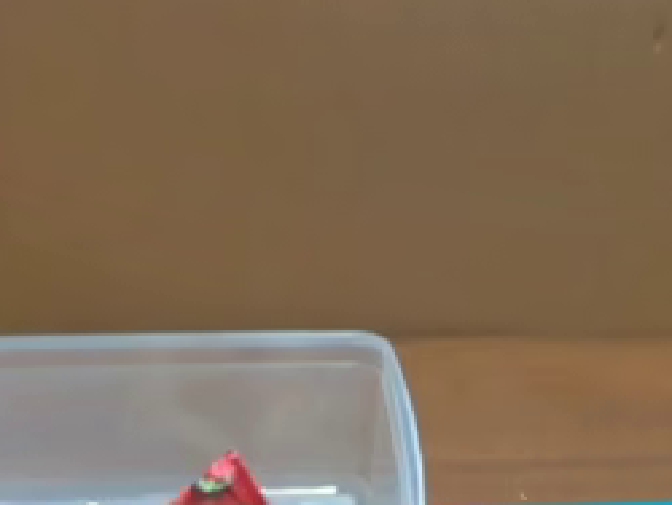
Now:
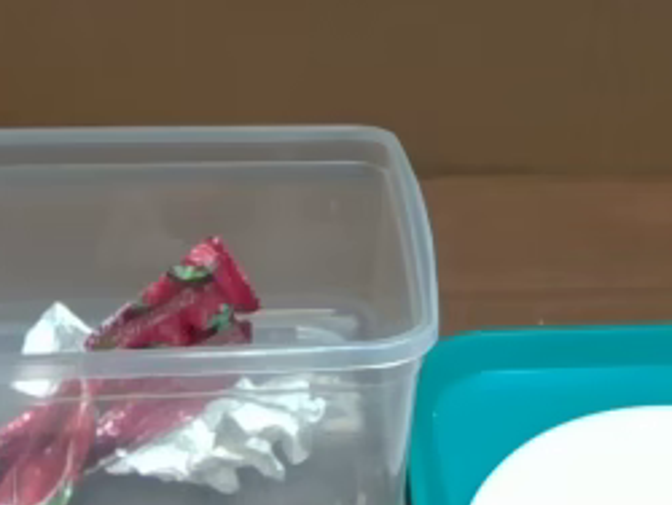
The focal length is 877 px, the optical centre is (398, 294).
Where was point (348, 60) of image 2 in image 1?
[348, 240]
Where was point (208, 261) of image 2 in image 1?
[226, 475]
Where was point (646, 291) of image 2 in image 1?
[619, 463]
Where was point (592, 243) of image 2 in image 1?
[571, 412]
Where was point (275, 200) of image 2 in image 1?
[284, 396]
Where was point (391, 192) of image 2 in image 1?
[386, 399]
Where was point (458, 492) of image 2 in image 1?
out of view
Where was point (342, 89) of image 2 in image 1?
[343, 265]
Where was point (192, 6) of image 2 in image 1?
[208, 194]
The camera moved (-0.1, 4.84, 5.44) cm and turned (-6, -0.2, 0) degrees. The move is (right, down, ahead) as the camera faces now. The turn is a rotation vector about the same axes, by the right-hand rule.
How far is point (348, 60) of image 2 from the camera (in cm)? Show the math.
Same point in image 1: (348, 240)
Lens distortion: small
Without the rotation = (348, 240) rotated by (6, 0.2, 0) degrees = (350, 147)
Disparity in y = 147 - 60 = 87 px
Pixels from centre = 147 - 294 = -147 px
Depth = (focal length * move down - pixels from centre * move ahead) / disparity = (877 * 4.84 - (-147) * 5.44) / 87 = (4244.68 - (-799.68)) / 87 = 5044.36 / 87 = 58.0 cm
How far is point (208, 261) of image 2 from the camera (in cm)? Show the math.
Same point in image 1: (226, 475)
Lens distortion: small
Without the rotation = (226, 475) rotated by (6, 0.2, 0) degrees = (232, 381)
Disparity in y = 381 - 261 = 120 px
Pixels from centre = 381 - 294 = 87 px
Depth = (focal length * move down - pixels from centre * move ahead) / disparity = (877 * 4.84 - 87 * 5.44) / 120 = (4244.68 - 473.28) / 120 = 3771.4 / 120 = 31.4 cm
